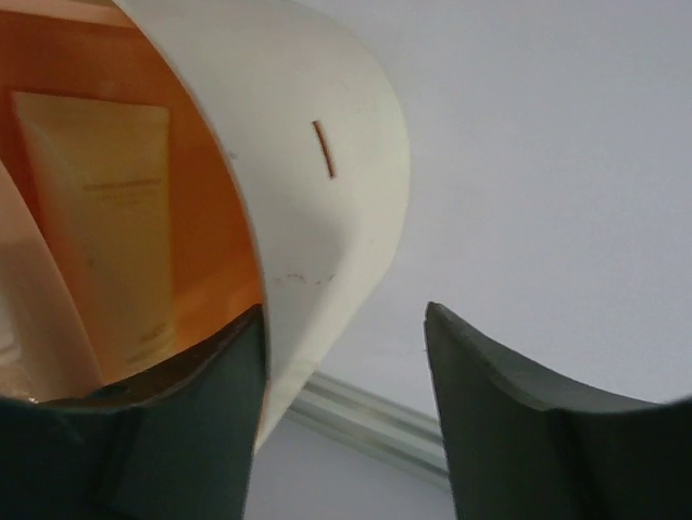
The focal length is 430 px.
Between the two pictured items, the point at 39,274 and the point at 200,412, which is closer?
the point at 200,412

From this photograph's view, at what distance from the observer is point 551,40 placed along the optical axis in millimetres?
195

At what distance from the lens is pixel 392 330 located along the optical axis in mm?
305

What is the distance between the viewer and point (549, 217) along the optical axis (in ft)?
0.747

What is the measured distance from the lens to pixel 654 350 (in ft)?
0.761

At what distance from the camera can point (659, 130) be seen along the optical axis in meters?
0.191

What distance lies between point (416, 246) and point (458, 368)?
17.4cm

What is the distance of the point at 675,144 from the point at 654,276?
68mm

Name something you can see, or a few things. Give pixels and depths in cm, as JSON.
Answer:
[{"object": "pale carton", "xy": [101, 227], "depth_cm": 15.3}, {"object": "metal rail", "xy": [378, 424], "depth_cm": 32.8}]

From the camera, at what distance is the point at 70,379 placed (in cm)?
12.8

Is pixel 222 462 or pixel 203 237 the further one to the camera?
pixel 203 237

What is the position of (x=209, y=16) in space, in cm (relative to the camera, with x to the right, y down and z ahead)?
(-4.4, -7.8, 13.5)

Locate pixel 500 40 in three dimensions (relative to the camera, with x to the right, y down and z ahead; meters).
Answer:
(0.075, -0.106, 0.204)

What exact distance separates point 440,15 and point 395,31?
0.079ft

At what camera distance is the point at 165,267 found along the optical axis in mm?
174

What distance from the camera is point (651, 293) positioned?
22.1 centimetres

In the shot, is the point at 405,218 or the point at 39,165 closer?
the point at 39,165

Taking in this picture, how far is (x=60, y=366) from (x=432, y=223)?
0.199 m
